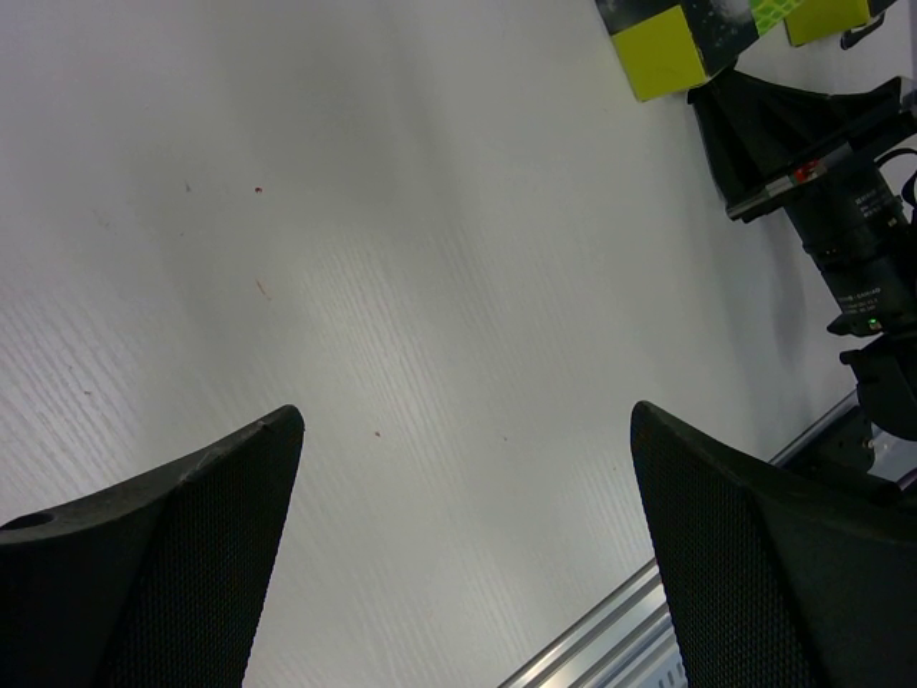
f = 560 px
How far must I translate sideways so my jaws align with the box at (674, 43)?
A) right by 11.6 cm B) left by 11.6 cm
A)
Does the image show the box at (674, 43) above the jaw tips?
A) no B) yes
B)
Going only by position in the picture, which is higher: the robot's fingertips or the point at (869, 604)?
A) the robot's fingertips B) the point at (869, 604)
A)
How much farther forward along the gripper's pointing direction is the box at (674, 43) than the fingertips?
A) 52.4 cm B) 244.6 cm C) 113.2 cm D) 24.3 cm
D)
